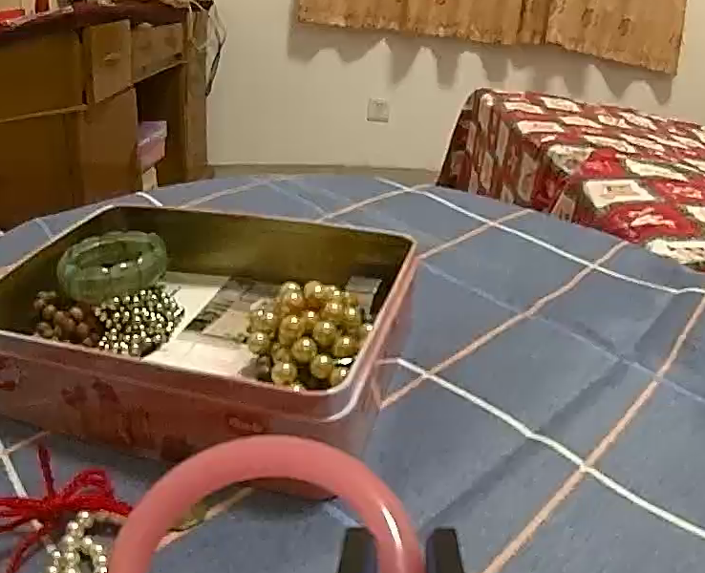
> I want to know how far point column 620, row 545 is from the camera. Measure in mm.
approximately 181 millimeters
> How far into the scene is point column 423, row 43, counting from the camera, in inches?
approximately 84.2 inches
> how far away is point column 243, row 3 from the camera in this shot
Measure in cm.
approximately 205.2 centimeters
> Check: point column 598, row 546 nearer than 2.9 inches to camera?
nope
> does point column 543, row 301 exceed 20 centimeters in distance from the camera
yep
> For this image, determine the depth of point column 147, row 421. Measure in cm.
approximately 20.9 centimeters
